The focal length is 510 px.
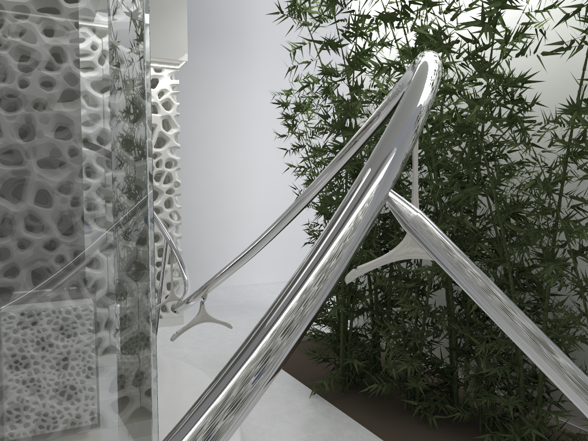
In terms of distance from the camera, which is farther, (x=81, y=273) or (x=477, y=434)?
(x=477, y=434)

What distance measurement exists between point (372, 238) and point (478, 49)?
155cm

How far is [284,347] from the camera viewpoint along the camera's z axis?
25.2 inches

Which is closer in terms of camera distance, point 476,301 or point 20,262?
point 476,301

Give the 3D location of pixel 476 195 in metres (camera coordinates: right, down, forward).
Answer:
(1.18, -0.16, 3.29)

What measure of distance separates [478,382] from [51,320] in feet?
9.45

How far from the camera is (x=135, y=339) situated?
4.86 feet

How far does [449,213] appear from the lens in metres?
3.48

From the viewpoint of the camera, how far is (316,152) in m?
4.44

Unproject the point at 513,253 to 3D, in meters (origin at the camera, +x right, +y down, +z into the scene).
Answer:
(1.34, 0.20, 3.10)

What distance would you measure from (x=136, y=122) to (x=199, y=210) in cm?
728

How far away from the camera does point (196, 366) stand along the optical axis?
4.73m

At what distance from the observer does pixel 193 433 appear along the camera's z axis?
575mm

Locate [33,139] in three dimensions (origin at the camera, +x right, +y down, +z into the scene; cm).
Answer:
(-69, -21, 134)

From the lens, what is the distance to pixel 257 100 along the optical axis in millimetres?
9041

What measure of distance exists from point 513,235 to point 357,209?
2.87 meters

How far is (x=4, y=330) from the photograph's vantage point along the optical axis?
133 cm

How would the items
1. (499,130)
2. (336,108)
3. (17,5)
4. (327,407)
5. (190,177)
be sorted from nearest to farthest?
(17,5)
(499,130)
(327,407)
(336,108)
(190,177)

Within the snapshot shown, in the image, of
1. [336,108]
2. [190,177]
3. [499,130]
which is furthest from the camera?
[190,177]

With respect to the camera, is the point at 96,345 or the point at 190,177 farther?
the point at 190,177

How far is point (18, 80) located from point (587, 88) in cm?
334

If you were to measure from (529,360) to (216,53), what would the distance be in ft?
22.8

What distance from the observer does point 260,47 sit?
9029mm
